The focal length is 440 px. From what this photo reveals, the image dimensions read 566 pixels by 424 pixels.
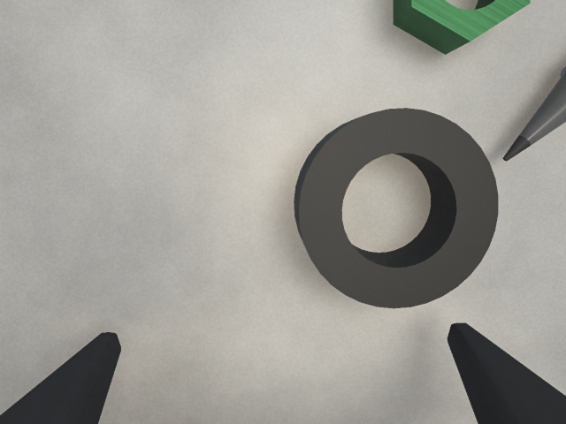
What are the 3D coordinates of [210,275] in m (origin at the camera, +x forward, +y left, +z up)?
(0.142, 0.023, -0.020)

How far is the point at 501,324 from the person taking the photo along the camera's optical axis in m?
0.149

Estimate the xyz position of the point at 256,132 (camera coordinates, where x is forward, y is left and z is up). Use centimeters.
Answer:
(13.6, 0.8, 2.4)

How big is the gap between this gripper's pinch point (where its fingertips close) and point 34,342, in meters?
0.080

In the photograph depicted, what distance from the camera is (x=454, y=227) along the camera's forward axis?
0.124 m

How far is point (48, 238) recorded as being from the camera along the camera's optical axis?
0.452 ft

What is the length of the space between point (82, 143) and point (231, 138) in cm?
4.5

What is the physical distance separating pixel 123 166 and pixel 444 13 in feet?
0.331

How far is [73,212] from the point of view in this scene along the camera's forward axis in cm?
13.7

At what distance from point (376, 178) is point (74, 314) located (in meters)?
0.105

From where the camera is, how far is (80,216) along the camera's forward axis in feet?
0.450

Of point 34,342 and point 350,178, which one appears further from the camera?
point 34,342

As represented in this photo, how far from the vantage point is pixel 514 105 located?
0.456 feet

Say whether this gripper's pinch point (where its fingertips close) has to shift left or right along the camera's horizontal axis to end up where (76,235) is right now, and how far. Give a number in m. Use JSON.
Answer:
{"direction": "left", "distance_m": 0.065}

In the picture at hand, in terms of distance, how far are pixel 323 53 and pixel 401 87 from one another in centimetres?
2.6

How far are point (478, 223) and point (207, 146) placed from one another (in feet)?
0.269

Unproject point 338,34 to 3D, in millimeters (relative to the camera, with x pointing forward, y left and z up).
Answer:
(134, -17, 53)

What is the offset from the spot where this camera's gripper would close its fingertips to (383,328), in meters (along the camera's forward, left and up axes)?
(0.013, -0.033, -0.001)

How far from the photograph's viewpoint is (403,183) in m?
0.141

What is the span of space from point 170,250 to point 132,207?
0.018 m

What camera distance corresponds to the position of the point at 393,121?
11.9cm

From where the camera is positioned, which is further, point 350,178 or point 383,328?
point 383,328

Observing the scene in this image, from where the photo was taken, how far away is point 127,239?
0.139 metres
